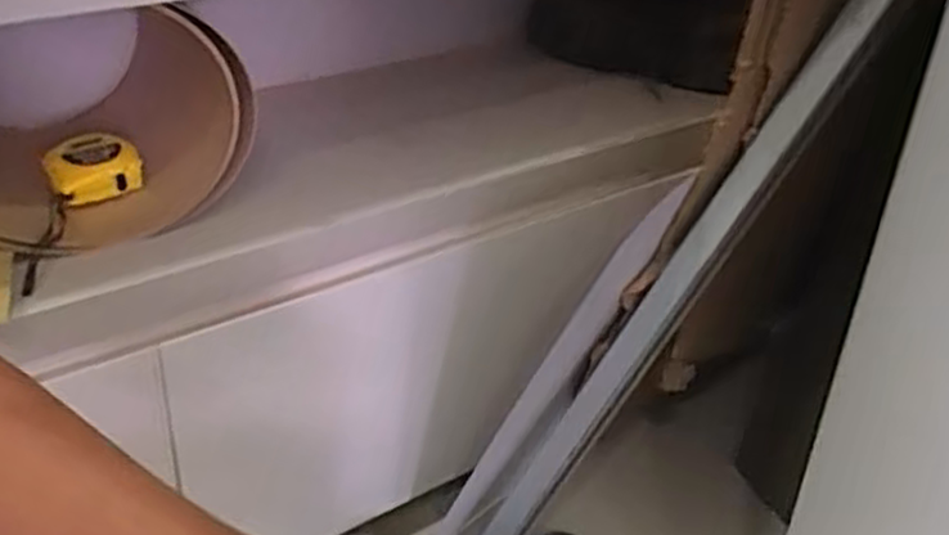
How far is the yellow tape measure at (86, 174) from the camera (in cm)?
75.3
